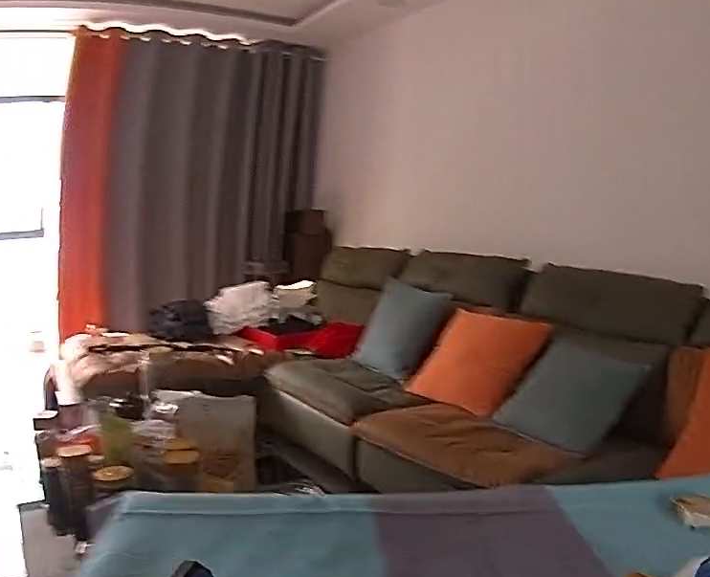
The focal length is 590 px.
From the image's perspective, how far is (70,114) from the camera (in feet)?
13.383

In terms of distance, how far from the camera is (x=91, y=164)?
13.830 feet

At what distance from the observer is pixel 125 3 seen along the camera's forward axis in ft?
12.090

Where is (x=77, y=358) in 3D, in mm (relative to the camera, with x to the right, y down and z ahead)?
(-1495, 304, 2889)

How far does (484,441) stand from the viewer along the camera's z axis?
1.800m

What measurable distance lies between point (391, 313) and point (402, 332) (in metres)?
0.185

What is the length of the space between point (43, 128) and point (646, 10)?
420.2 cm

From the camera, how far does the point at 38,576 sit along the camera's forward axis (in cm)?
94.8

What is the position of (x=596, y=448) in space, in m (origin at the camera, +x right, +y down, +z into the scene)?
(0.781, 0.506, 1.741)

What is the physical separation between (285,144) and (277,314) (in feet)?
6.689

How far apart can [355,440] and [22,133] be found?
384.1 centimetres

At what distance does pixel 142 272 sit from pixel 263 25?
2178mm

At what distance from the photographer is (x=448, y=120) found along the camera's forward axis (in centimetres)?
360.2

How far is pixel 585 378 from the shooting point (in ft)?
6.271

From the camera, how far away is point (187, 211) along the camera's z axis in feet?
15.397

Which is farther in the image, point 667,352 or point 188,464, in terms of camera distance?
point 667,352

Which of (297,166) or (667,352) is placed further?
(297,166)

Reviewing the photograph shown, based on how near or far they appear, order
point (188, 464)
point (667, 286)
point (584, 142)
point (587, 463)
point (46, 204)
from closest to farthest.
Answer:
point (188, 464) → point (587, 463) → point (667, 286) → point (584, 142) → point (46, 204)

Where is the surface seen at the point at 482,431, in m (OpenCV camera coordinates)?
(0.432, 0.481, 1.923)

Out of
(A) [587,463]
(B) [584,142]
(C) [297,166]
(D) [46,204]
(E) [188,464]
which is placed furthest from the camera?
(C) [297,166]

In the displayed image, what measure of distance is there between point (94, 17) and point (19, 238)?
1.753m

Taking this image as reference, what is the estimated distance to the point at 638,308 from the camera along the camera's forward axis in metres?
2.075

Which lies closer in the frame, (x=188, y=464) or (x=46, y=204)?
(x=188, y=464)
